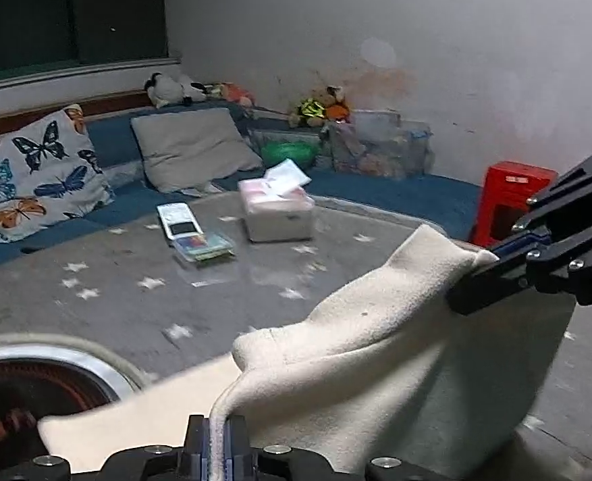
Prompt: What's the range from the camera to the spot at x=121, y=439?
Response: 11.4 in, roughly.

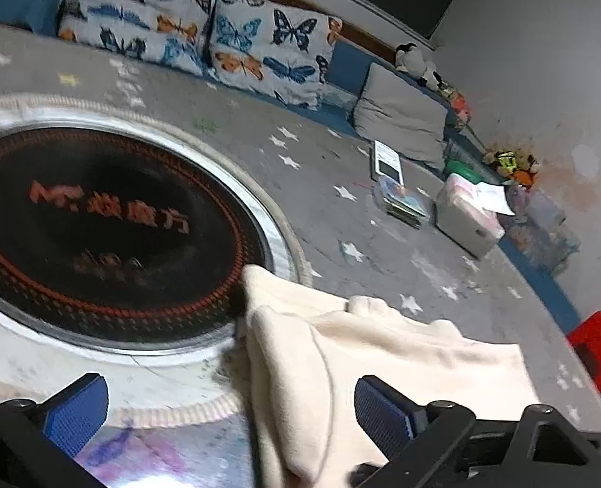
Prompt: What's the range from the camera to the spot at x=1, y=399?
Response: 5.7 in, roughly.

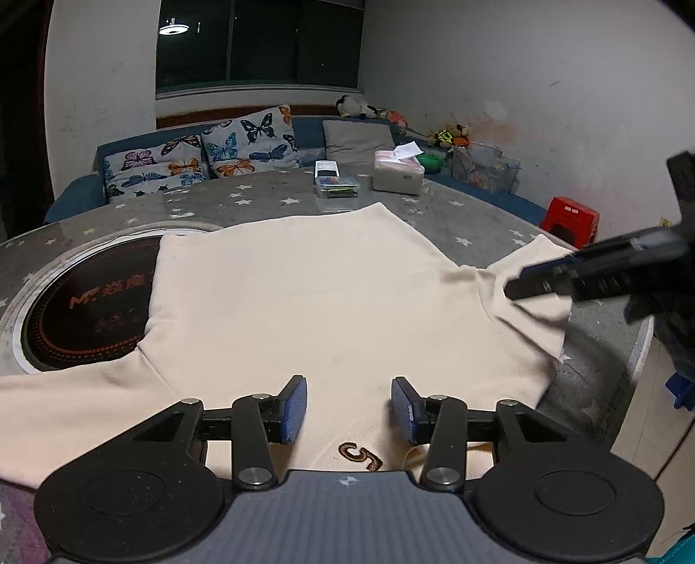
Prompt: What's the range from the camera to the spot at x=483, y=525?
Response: 1.7 in, roughly.

